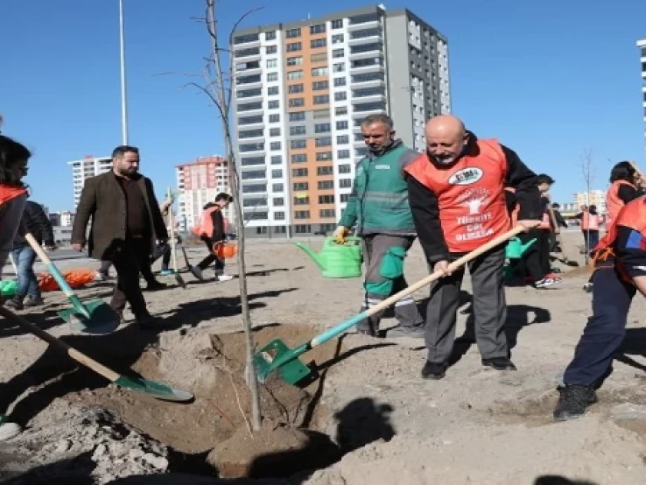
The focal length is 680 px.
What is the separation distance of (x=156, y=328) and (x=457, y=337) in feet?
8.28

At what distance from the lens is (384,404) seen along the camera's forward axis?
152 inches

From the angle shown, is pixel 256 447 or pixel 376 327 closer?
pixel 256 447

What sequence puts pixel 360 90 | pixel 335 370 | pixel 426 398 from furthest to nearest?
pixel 360 90
pixel 335 370
pixel 426 398

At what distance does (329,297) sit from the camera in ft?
27.2

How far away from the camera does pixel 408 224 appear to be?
5.11 m

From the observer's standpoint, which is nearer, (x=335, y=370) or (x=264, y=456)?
(x=264, y=456)

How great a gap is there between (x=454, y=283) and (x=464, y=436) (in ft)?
5.38

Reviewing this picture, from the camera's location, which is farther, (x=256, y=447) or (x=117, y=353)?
(x=117, y=353)

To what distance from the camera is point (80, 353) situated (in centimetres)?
401

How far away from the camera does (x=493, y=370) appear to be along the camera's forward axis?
162 inches

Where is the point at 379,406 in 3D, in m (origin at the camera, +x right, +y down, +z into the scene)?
(0.32, 0.93, 3.85)

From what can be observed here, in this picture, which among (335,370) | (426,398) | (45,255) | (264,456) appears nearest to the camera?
(264,456)

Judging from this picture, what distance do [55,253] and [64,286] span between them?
2730 cm

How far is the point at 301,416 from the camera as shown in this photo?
4266 millimetres

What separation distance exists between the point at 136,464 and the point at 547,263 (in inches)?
297

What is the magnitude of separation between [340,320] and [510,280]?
4457mm

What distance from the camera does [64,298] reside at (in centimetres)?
907

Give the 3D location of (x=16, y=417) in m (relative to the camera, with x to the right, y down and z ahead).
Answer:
(-1.68, 0.96, 3.85)

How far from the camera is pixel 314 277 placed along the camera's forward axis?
1202 cm

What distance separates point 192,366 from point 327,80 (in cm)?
7786

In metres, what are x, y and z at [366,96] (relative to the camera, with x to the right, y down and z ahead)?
(5.08, -16.81, 78.40)

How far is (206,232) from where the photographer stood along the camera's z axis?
39.1ft
